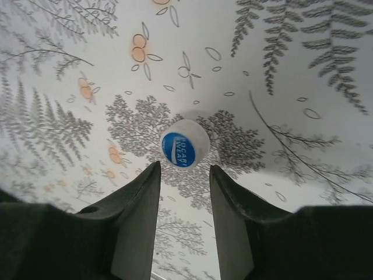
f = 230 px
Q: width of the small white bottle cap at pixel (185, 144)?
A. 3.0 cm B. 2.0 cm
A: A. 3.0 cm
